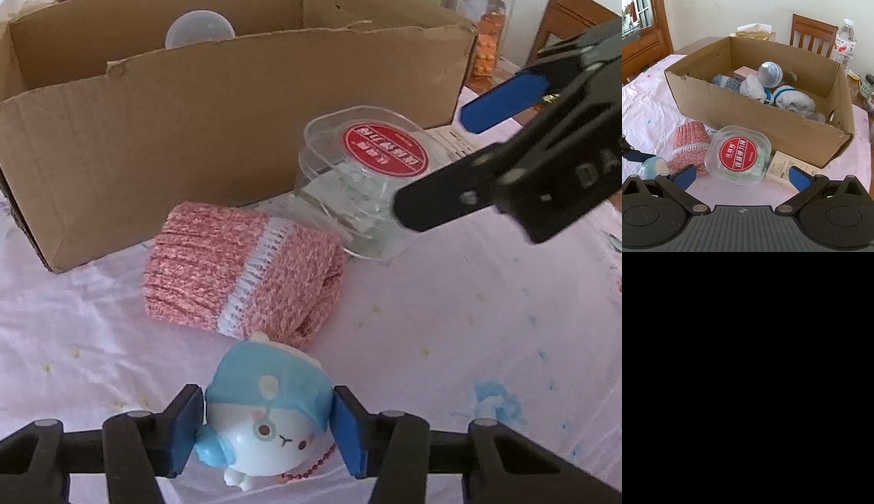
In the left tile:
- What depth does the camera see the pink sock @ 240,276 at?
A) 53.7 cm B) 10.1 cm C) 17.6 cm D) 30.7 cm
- C
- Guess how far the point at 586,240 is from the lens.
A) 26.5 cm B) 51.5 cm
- A
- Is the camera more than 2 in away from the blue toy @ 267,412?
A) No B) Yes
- B
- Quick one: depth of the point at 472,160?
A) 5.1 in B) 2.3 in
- A
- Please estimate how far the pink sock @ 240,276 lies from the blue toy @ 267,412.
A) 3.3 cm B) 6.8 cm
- B
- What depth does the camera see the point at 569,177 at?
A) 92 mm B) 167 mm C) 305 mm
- A
